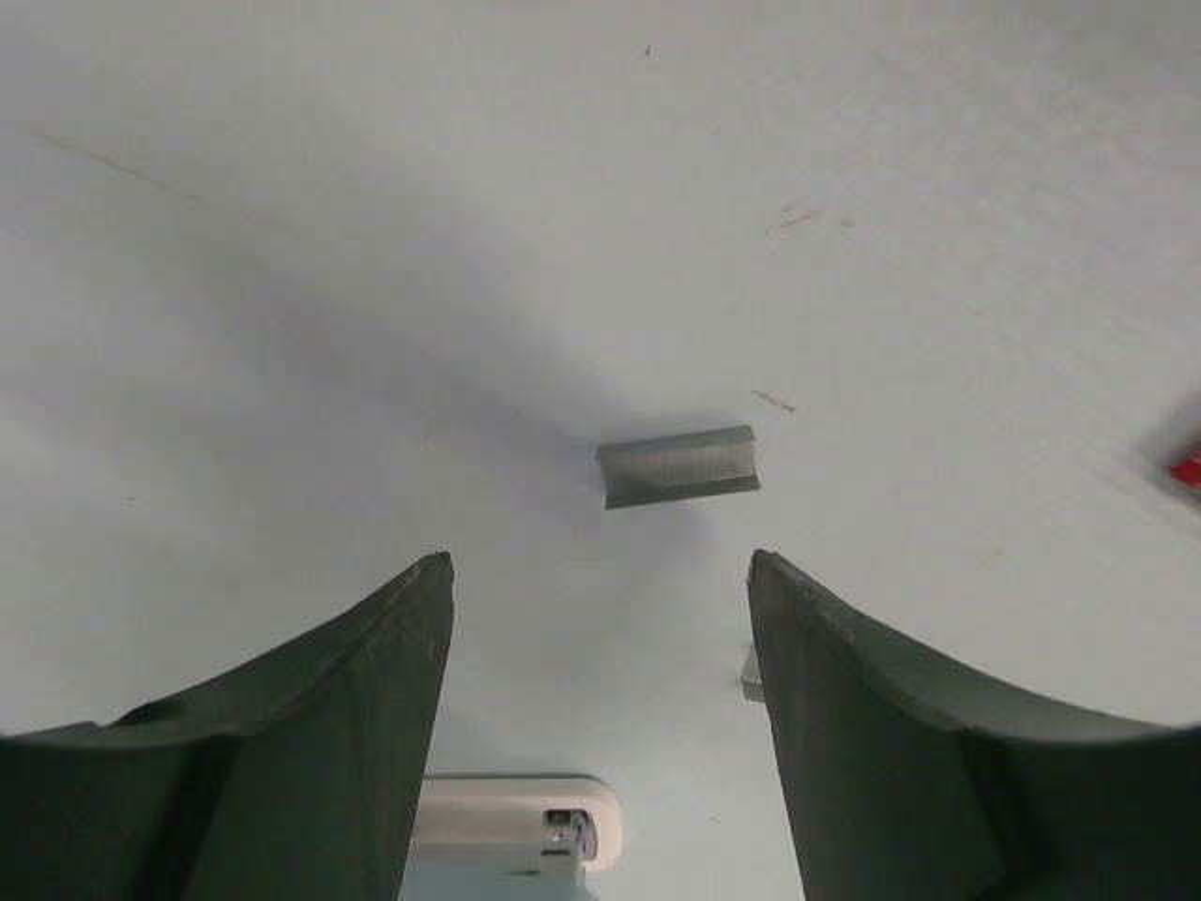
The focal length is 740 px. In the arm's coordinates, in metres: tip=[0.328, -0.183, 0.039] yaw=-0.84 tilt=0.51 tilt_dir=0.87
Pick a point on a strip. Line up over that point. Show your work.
Strip: pixel (680, 466)
Spot straight below the gripper: (608, 485)
Offset right in the picture ≈ 0.017 m
Offset up in the picture ≈ 0.005 m
Picture right, in the arm's axes = (cos(yaw), sin(yaw)) = (cos(-0.84), sin(-0.84)) = (0.667, -0.745)
Picture up, in the arm's axes = (-sin(yaw), cos(yaw)) = (0.745, 0.667)
Move = offset right × picture right + offset up × picture up = 0.017 × (0.667, -0.745) + 0.005 × (0.745, 0.667) = (0.015, -0.009) m
Target = tip + move = (0.328, -0.183) + (0.015, -0.009) = (0.343, -0.192) m
Distance to move = √(0.015² + (-0.009)²) = 0.017 m
Lined up to begin with (within 0.02 m)? 0.017 < 0.02, so yes
